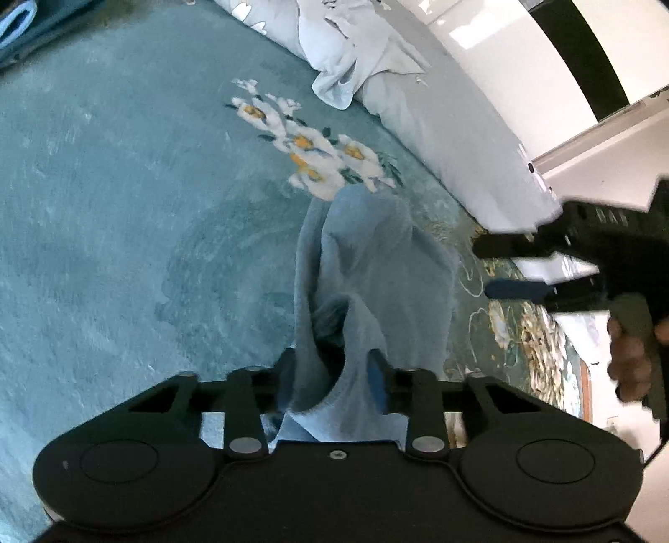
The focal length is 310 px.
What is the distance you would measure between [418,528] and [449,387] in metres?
0.060

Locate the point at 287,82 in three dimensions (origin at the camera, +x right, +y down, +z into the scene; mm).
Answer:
(-66, -255, 343)

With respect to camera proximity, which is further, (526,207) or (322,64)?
(526,207)

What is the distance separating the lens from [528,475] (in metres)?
0.044

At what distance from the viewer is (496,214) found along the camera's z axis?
1.677ft

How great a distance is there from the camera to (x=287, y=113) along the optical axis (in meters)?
0.321

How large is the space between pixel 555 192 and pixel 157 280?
11.651 feet

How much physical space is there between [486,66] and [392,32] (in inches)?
44.40

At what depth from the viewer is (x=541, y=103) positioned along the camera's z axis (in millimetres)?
1280

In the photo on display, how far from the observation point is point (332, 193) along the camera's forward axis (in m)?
0.317

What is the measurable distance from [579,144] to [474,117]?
10.043 ft

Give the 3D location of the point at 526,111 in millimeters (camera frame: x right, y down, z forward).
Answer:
(1071, -958, 1358)

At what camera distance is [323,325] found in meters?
0.182

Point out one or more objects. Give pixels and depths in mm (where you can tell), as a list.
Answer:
- blue cloth (376, 267)
- teal blanket (126, 201): 180 mm

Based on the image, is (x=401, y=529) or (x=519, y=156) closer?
(x=401, y=529)

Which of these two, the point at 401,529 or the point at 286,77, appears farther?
the point at 286,77

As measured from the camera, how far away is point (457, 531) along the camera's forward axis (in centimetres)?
3.6

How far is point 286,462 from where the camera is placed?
0.180 ft
